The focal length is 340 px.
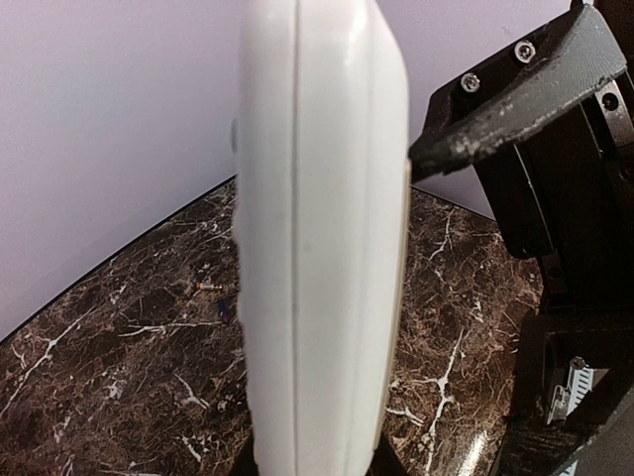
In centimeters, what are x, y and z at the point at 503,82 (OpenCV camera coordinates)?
(5.8, -4.7, 8.3)

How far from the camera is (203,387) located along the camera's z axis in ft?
1.332

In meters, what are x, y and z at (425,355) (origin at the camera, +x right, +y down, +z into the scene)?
(0.164, 0.163, 0.442)

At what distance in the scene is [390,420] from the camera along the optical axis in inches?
14.62

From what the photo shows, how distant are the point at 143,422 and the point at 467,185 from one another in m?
0.789

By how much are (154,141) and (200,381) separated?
45.8 centimetres

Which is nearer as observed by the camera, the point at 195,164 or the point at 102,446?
the point at 102,446

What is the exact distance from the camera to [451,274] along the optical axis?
55.7 cm

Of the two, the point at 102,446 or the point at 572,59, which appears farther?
the point at 102,446

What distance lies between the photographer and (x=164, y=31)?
515 millimetres

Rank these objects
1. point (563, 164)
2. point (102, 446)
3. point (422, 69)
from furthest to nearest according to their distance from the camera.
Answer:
point (422, 69)
point (102, 446)
point (563, 164)

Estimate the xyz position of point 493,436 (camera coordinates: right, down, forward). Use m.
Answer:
(0.237, 0.252, 0.341)

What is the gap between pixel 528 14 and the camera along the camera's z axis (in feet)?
1.480

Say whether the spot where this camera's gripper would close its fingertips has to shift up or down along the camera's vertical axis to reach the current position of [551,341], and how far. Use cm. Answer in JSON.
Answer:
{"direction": "up", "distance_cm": 1.8}

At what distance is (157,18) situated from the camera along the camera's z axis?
488mm

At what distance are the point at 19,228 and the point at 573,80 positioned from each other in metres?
0.663

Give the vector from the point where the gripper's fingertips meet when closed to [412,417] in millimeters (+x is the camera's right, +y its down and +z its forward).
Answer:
(127, 169, 281)

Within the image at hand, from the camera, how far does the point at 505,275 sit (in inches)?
21.74

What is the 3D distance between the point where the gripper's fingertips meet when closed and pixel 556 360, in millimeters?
88

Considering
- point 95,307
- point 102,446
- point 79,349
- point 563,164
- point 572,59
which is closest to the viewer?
point 572,59

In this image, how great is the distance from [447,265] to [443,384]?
23.5 cm

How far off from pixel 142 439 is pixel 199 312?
0.213 metres

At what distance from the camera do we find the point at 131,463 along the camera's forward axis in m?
0.315

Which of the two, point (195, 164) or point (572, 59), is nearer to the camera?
point (572, 59)

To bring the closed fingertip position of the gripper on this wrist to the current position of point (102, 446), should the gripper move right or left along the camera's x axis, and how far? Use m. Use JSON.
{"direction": "left", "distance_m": 0.268}

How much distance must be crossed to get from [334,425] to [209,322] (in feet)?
1.558

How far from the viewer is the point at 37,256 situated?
0.472m
